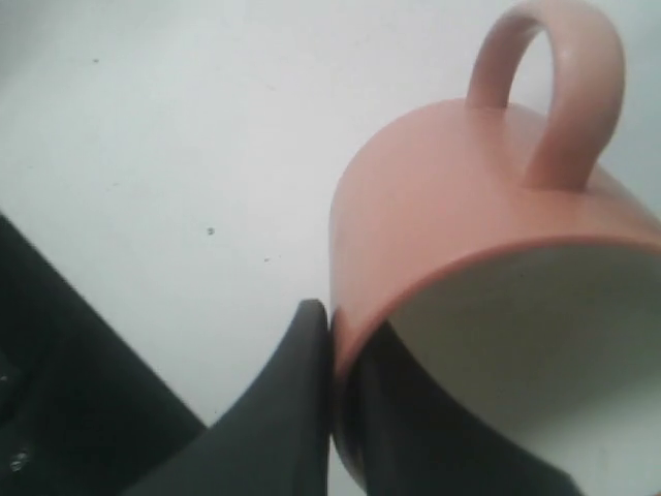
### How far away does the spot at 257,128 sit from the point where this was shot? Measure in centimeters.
Around 22.0 centimeters.

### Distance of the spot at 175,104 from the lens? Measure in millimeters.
223 millimeters or so.

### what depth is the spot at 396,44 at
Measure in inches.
Roughly 7.9 inches from the viewpoint.

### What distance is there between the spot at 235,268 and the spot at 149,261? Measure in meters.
It's about 0.042 meters.

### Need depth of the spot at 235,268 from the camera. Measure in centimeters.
About 23.4 centimeters.

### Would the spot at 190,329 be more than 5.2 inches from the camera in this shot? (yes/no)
Yes

